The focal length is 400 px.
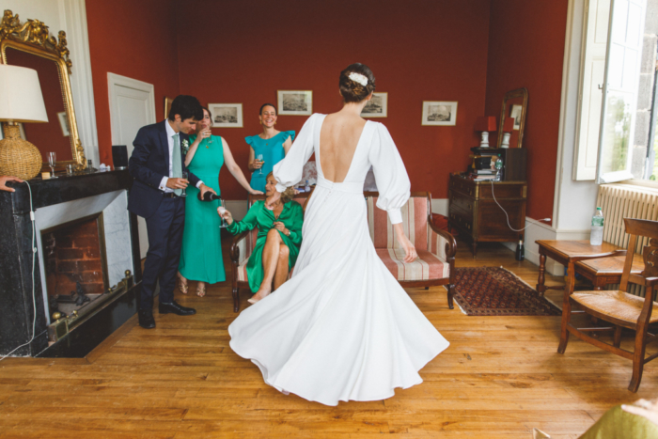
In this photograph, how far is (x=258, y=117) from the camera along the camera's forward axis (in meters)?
6.78

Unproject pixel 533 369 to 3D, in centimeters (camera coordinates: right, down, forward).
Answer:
(132, 97, 261)

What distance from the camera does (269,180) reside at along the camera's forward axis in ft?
10.9

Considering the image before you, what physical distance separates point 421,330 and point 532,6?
4.68m

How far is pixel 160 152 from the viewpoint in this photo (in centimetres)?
315

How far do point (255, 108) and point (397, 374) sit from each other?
5579mm

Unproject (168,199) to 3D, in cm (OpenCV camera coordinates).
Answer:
(-127, -16, 320)

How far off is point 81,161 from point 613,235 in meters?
5.02

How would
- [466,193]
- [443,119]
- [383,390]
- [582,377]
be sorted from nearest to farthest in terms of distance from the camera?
[383,390], [582,377], [466,193], [443,119]

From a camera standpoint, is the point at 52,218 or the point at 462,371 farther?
the point at 52,218

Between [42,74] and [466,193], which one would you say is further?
[466,193]

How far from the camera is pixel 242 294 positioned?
3.98 m

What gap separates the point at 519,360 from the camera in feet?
8.93

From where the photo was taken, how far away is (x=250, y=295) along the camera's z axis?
3.99 meters

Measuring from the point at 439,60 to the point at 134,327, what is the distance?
597 cm

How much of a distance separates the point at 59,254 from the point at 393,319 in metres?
3.28

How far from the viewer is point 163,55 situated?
6023mm

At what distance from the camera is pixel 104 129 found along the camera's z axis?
4.37m

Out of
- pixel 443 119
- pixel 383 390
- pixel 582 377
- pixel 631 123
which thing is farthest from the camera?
pixel 443 119

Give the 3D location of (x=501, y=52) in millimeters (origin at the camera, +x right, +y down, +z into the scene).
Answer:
(2601, -2523, 6090)

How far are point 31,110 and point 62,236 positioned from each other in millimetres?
1423

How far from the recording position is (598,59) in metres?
4.00

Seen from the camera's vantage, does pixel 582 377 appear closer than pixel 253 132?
Yes
